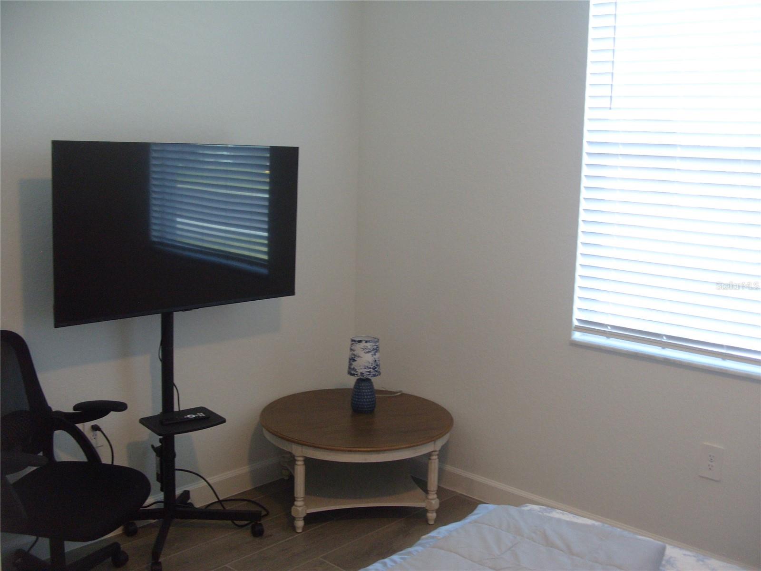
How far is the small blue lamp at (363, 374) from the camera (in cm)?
373.4
